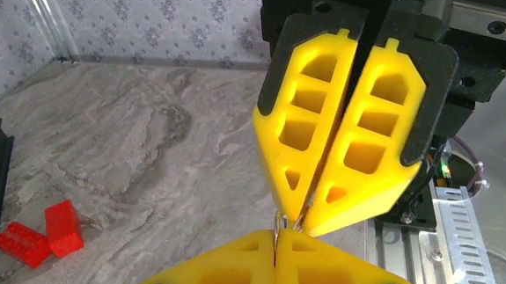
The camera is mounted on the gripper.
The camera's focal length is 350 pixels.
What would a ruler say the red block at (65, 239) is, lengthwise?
Approx. 6.2 cm.
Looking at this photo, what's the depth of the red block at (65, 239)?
Approx. 39.4 cm.
